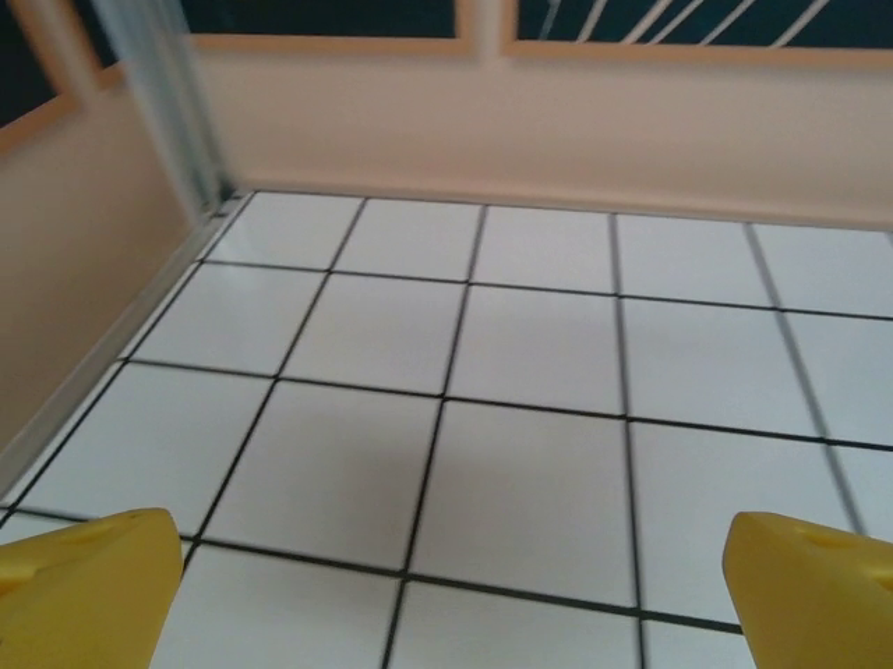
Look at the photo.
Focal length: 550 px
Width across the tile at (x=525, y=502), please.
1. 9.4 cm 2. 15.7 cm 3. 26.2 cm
1
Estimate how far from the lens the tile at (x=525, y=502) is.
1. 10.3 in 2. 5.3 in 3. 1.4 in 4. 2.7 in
1
